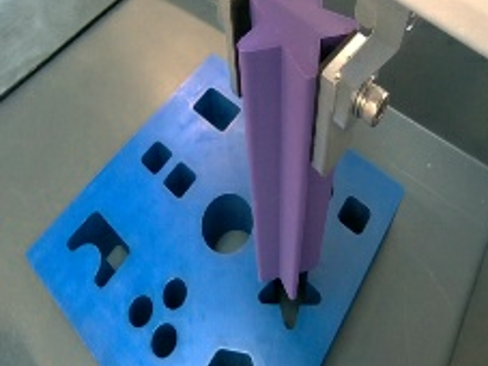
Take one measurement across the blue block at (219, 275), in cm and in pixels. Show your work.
Physical size ≈ 22.7 cm
Edge pixels: (90, 185), (328, 351)
Size in the image = √((328 - 90)² + (351 - 185)²) = 290 px
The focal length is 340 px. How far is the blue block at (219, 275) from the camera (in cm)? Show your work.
Depth = focal length · physical size / size in the image = 340 · 22.7 / 290 = 26.6 cm
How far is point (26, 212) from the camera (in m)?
0.348
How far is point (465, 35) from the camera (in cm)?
7.1
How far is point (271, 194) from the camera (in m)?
0.165
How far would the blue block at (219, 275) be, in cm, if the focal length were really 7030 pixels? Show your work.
Depth = focal length · physical size / size in the image = 7030 · 22.7 / 290 = 550.3 cm
